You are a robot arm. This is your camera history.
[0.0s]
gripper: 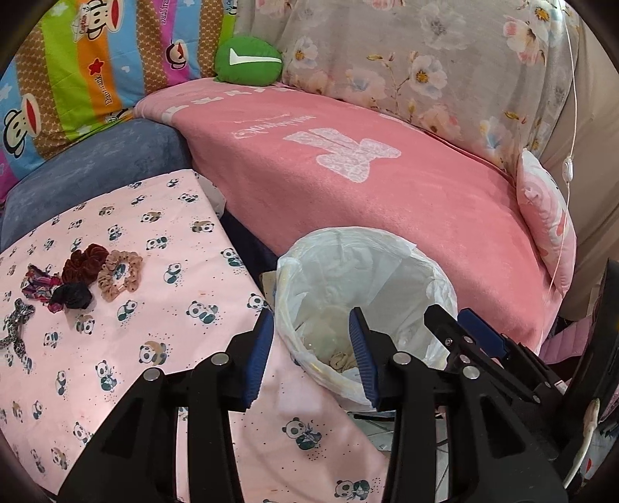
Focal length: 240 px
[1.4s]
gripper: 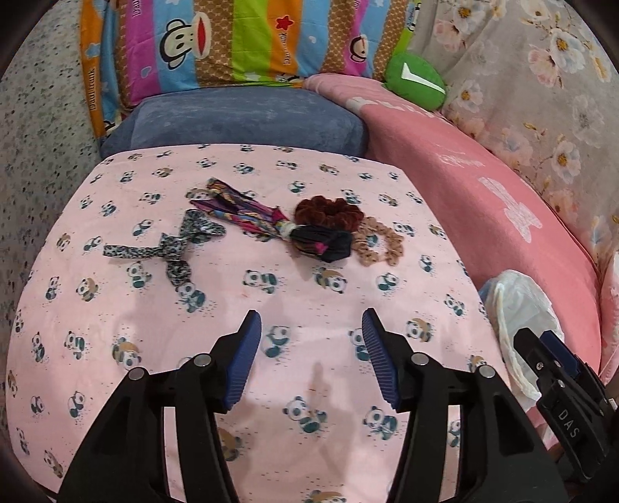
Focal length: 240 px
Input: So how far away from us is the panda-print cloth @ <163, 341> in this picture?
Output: around 178mm
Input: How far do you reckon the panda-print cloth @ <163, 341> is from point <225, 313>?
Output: around 69mm
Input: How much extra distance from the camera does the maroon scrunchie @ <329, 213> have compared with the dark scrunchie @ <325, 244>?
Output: around 78mm
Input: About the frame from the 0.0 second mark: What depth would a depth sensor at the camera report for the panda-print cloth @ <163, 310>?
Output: around 234mm
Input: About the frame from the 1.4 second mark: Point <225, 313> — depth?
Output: around 211mm
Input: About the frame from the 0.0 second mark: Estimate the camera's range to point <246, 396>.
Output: around 69mm
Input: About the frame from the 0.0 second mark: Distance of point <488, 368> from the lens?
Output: around 87mm
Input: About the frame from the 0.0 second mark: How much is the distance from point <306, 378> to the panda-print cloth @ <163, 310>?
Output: around 179mm
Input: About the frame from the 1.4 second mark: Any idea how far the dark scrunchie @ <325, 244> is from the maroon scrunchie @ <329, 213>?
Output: around 89mm
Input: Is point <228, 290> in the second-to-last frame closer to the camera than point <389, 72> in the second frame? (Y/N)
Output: Y
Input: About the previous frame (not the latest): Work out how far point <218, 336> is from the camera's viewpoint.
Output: around 230mm
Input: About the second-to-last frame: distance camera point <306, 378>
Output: around 216mm
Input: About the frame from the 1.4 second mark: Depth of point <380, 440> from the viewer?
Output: around 158mm
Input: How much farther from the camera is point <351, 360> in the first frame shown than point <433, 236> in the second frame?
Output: 54mm
